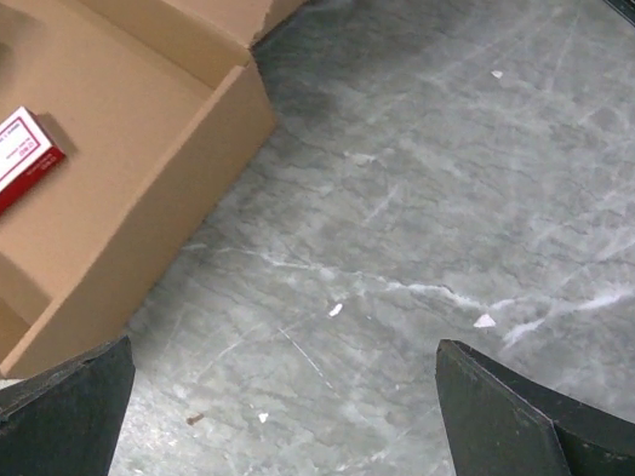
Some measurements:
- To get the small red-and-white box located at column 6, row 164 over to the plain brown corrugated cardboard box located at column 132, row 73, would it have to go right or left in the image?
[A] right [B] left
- [A]
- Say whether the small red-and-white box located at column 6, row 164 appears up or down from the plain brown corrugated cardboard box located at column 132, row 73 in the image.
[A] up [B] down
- [B]
